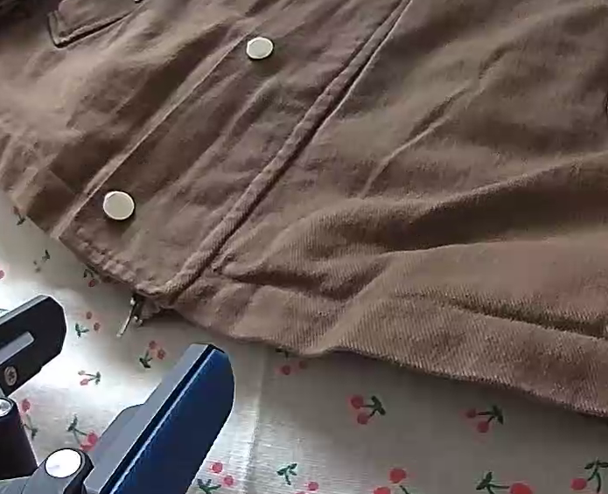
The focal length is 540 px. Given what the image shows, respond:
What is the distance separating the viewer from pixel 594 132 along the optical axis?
21.2 cm

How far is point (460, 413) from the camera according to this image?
175mm

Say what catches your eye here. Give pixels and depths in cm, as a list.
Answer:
- large brown jacket (424, 85): 24.8 cm

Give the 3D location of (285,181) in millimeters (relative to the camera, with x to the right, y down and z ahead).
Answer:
(-8, -28, 232)

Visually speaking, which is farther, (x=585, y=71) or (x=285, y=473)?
(x=585, y=71)

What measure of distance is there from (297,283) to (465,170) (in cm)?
8.4

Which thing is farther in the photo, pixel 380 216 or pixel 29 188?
pixel 29 188

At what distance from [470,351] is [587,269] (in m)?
0.051

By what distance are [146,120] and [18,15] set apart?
0.231 meters

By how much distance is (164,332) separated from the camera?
22.0 centimetres

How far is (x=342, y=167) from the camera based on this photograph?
0.230 m

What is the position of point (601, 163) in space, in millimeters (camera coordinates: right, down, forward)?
(122, -33, 196)

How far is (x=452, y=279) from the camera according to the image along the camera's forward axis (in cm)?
17.1

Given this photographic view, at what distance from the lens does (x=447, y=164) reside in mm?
218

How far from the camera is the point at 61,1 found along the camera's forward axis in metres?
0.367

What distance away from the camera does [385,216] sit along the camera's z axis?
0.204 metres

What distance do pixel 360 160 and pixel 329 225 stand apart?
4.0 cm

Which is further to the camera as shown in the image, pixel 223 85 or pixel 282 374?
pixel 223 85
